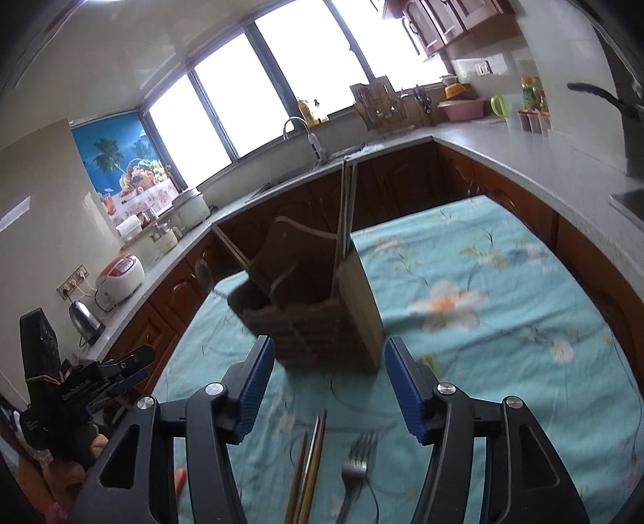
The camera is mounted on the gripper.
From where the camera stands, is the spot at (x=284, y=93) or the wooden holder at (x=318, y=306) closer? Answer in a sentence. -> Looking at the spot at (x=284, y=93) and the wooden holder at (x=318, y=306), what sits nearer the lens is the wooden holder at (x=318, y=306).
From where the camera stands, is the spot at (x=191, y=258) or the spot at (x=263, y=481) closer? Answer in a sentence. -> Looking at the spot at (x=191, y=258) and the spot at (x=263, y=481), what sits nearer the lens is the spot at (x=263, y=481).
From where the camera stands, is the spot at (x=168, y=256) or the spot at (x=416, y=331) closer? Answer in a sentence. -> Looking at the spot at (x=168, y=256) and the spot at (x=416, y=331), what sits nearer the lens is the spot at (x=416, y=331).
